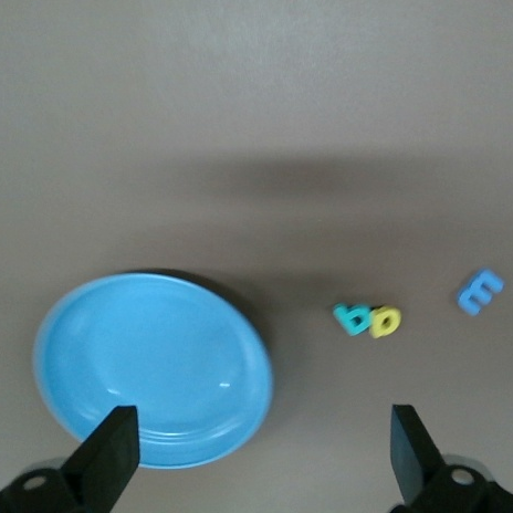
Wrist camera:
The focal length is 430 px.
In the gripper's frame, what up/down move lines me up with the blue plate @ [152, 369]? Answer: Down: 6.2 cm.
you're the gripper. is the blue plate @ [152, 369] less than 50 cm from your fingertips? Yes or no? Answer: Yes.
